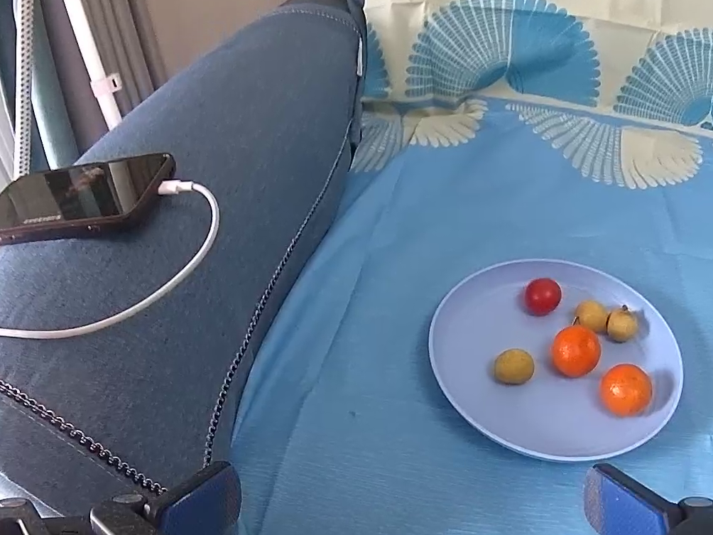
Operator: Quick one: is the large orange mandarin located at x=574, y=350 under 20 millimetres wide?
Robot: No
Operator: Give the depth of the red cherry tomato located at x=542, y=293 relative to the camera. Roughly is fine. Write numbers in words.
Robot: Four hundred seventeen millimetres
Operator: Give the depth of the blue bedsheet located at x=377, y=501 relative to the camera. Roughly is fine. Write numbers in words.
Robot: Three hundred twenty-eight millimetres
